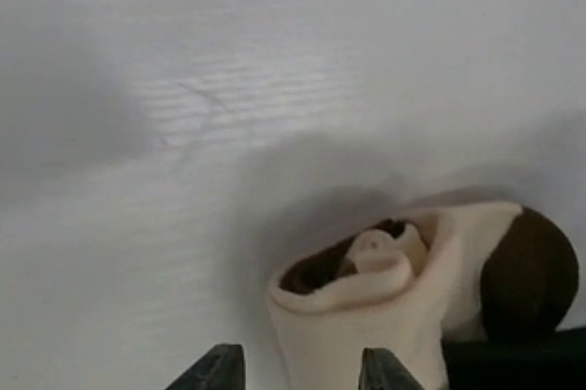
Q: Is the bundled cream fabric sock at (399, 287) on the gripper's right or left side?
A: Right.
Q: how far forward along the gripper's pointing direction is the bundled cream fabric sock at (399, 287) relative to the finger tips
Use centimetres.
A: 5.1 centimetres.
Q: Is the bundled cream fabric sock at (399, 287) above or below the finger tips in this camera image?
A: Above.
